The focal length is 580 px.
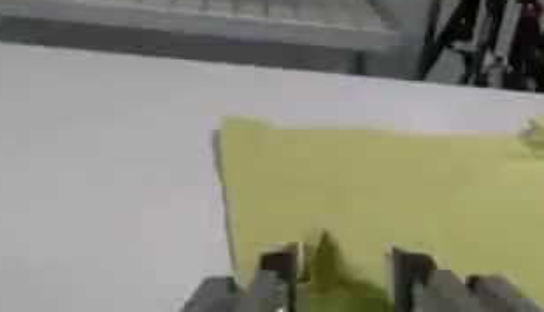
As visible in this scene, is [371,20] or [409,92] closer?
[409,92]

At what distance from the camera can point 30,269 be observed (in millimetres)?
285

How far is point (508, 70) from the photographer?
3.702 feet

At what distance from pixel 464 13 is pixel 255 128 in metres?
1.000

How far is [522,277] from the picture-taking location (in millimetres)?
312

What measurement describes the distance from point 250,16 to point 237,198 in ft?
2.288

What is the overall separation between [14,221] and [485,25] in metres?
1.060

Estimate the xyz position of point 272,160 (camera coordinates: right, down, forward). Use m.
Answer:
(0.002, 0.003, 0.401)

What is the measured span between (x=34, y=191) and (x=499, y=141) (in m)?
0.355

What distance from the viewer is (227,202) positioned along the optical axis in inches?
13.88

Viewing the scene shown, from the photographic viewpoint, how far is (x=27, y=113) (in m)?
0.437

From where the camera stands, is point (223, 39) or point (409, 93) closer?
point (409, 93)

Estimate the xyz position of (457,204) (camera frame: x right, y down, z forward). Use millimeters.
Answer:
(123, 32, 377)

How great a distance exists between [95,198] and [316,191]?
0.133 m

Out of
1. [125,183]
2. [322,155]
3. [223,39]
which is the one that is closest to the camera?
[125,183]

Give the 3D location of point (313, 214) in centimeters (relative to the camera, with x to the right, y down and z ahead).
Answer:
(2.5, 3.5, 34.9)

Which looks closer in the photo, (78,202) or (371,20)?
(78,202)

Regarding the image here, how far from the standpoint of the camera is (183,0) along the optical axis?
1086mm

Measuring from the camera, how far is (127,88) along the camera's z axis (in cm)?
50.0

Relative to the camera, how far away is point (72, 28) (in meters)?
1.318

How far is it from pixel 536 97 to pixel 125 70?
42.0 cm

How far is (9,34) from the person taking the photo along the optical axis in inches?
52.36

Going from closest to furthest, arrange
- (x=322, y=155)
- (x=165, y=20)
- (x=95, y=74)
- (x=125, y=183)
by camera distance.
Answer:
(x=125, y=183) → (x=322, y=155) → (x=95, y=74) → (x=165, y=20)
